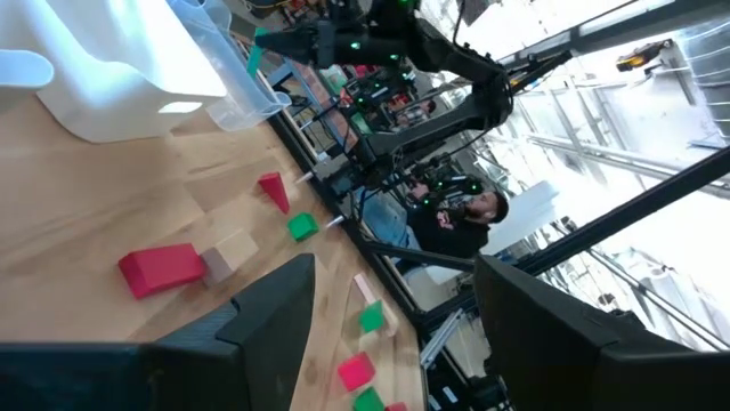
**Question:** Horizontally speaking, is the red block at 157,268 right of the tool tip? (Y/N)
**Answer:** N

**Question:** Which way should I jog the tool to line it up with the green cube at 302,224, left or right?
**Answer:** left

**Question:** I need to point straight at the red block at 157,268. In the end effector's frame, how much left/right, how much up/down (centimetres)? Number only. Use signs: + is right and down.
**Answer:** (-16.4, 7.7)

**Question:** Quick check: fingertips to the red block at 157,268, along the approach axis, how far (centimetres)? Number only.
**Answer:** 14.1

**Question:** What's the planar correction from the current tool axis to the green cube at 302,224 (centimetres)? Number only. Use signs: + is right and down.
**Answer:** (-10.7, 15.1)

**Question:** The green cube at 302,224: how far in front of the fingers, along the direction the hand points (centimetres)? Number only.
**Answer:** 40.7

